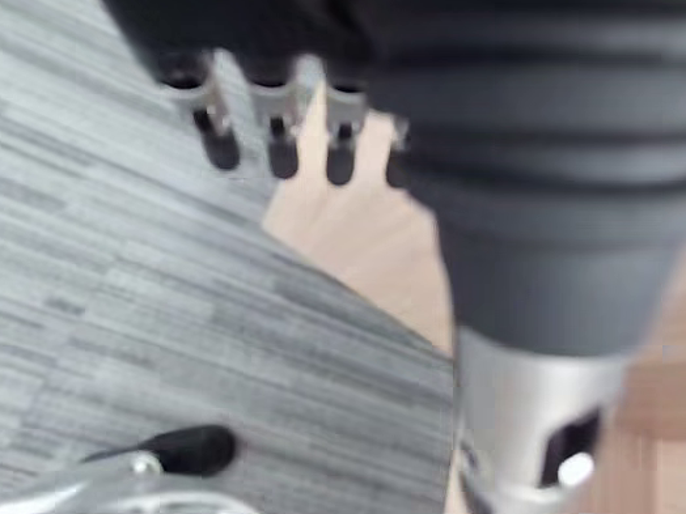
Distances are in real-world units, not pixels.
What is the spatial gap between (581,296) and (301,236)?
0.509 m

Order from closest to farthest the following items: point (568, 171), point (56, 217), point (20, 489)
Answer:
point (568, 171)
point (20, 489)
point (56, 217)

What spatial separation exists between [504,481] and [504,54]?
65mm

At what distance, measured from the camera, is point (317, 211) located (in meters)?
0.458

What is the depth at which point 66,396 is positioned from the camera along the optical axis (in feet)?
1.651

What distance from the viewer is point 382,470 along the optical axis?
608 mm

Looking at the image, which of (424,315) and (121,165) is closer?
(424,315)

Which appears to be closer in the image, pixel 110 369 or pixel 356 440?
pixel 110 369

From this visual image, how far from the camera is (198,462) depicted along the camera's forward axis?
515 mm

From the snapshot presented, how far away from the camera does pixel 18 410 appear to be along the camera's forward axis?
1.586 feet

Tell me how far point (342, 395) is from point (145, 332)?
0.303 m

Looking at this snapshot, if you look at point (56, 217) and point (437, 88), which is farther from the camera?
point (56, 217)

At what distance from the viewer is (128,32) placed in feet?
0.203

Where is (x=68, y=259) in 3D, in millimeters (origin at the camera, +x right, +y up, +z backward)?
(-383, -3, -549)

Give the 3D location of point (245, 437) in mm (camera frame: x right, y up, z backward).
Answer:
(-137, -252, -558)

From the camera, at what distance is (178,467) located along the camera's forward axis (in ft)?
1.661

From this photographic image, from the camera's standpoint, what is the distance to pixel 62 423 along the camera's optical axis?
0.494m

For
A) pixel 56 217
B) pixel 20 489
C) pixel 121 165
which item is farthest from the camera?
pixel 121 165

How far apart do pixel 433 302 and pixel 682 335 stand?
24.3 centimetres

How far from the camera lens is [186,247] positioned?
0.608 metres

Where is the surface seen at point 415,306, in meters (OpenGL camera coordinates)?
(0.100, -0.068, -0.552)

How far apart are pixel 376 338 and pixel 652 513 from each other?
52.5 centimetres

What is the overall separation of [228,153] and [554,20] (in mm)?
166
